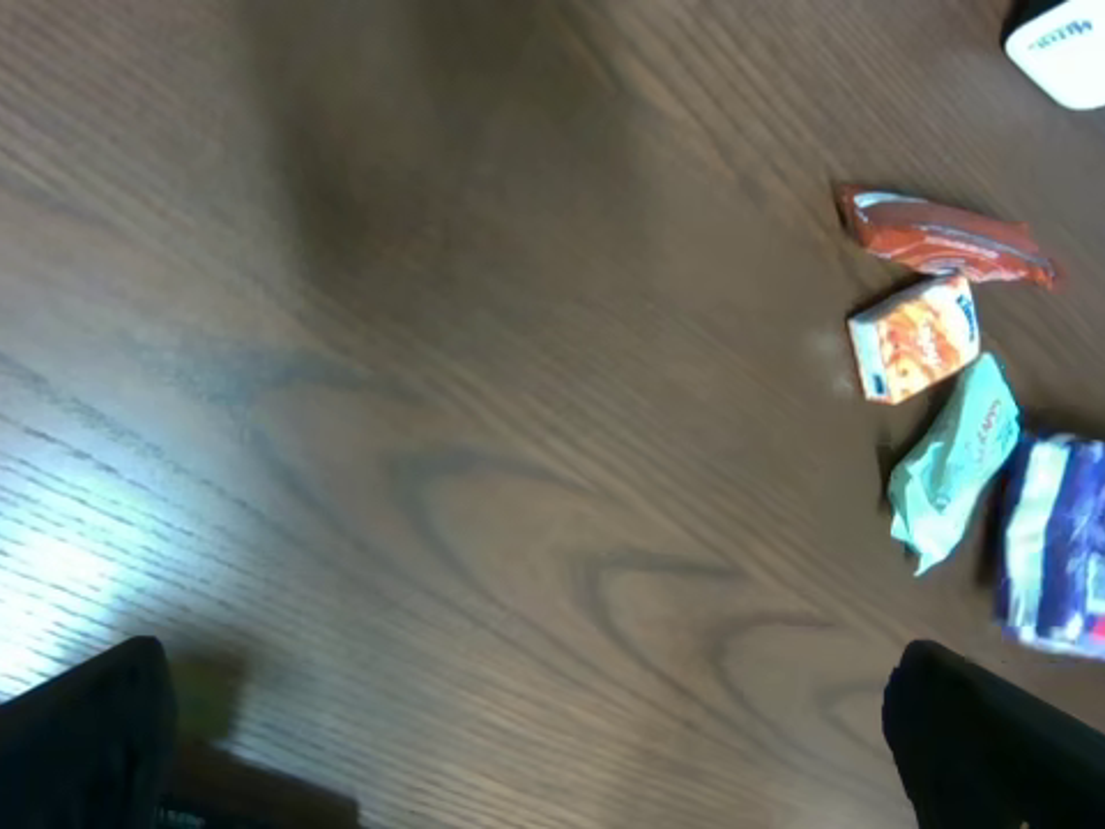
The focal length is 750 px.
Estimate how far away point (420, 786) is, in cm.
37.3
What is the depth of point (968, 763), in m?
0.079
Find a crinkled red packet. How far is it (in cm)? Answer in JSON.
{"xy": [945, 240], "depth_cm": 41.7}
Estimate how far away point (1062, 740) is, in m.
0.067
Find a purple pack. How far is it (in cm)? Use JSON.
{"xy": [1092, 606], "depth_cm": 45.7}
